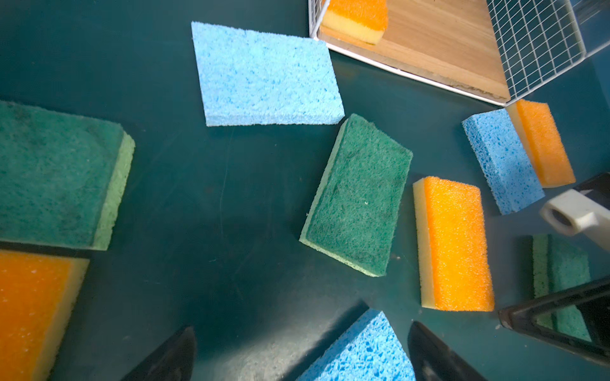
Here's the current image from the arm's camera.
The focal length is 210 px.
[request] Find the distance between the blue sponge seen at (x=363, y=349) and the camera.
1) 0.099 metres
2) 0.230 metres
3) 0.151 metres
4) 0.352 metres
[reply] 3
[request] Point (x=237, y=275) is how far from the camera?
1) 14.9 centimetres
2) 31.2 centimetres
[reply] 1
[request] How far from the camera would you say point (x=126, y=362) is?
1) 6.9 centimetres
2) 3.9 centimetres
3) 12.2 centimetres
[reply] 3
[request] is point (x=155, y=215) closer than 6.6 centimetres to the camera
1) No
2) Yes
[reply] 1
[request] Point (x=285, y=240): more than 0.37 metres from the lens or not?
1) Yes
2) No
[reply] 2
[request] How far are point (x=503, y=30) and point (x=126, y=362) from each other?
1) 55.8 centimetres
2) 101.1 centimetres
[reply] 1
